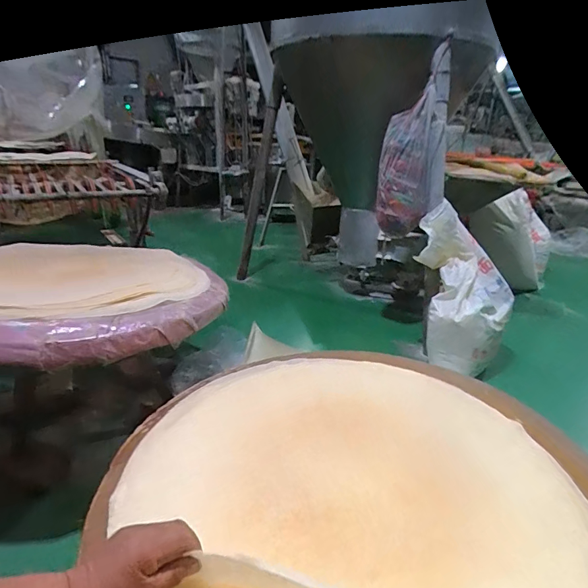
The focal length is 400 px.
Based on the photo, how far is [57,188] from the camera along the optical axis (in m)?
1.47

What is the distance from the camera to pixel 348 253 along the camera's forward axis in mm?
2092

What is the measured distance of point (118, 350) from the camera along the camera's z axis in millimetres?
787

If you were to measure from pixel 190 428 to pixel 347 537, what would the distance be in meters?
0.33

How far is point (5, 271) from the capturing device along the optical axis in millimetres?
952

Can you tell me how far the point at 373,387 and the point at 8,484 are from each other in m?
0.89

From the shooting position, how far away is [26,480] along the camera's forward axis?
976mm

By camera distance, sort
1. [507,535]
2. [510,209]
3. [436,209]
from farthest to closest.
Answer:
[510,209] > [436,209] > [507,535]

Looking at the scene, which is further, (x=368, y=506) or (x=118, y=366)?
(x=118, y=366)

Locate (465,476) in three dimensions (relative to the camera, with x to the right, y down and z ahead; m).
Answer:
(0.243, 0.260, 0.572)

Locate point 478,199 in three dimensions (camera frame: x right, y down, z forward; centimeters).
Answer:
(73.9, -37.8, 160.9)

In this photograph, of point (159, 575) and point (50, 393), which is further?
point (50, 393)

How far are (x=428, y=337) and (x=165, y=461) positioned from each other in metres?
1.11

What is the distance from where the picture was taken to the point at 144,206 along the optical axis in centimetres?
149.2

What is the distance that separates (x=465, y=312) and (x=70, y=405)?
53.02 inches

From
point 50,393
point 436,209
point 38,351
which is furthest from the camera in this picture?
point 436,209

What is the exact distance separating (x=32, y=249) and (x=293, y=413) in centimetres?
93.3

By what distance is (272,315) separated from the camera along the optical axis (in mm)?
2182

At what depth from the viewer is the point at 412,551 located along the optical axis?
1.589 feet

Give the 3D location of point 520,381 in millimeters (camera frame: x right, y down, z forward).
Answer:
(867, 334, 1542)

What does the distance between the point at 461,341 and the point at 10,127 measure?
2.03m

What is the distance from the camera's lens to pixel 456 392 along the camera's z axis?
2.654 feet

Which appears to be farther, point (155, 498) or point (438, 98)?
point (438, 98)
